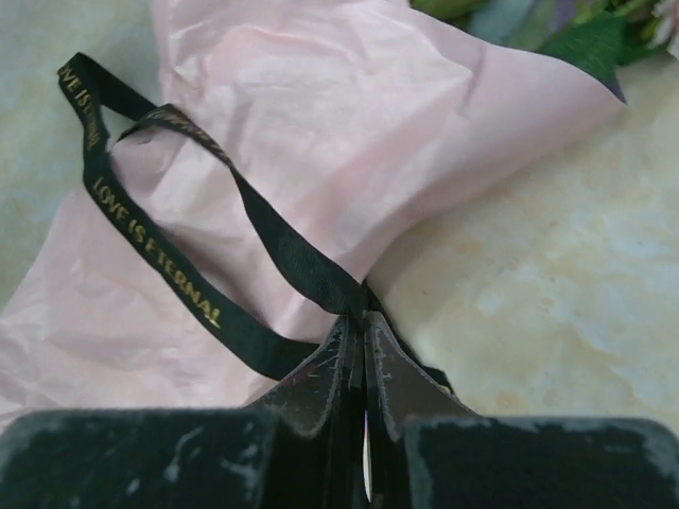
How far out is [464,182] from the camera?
8.21 inches

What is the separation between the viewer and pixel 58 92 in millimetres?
404

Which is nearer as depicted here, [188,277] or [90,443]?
[90,443]

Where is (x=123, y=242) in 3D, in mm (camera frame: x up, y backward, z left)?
(7, -271, 123)

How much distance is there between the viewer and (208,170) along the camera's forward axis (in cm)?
23.3

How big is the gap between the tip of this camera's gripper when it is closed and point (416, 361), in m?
0.12

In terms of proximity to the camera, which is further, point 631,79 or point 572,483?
point 631,79

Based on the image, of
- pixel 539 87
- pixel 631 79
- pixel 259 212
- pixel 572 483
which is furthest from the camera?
pixel 631 79

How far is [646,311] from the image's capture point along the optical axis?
226mm

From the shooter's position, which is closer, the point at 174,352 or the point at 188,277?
the point at 188,277

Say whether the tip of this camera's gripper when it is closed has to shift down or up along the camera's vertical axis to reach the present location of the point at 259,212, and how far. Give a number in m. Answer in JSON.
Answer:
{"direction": "up", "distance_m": 0.041}

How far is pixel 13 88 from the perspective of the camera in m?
0.42

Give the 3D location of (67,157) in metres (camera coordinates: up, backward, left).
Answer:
(0.078, -0.385, 0.219)

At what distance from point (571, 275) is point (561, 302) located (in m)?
0.02

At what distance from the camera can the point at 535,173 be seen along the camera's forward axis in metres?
0.26

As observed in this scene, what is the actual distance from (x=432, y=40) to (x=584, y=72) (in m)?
0.07

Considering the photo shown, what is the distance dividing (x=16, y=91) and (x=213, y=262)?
0.32 meters

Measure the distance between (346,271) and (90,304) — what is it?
0.17 metres

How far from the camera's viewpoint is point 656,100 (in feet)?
0.80

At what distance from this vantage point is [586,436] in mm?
31

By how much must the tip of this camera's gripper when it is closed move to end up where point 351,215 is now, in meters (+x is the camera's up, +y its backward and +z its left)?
(0.039, -0.057, 0.002)

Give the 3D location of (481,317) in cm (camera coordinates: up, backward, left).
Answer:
(-3.6, -25.3, -8.0)

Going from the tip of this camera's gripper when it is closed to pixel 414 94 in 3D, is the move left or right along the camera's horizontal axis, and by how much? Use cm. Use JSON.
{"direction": "right", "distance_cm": 2.6}

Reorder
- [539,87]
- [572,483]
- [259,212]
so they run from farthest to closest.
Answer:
1. [259,212]
2. [539,87]
3. [572,483]

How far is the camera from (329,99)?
0.23 metres

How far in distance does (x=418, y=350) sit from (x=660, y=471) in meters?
0.24
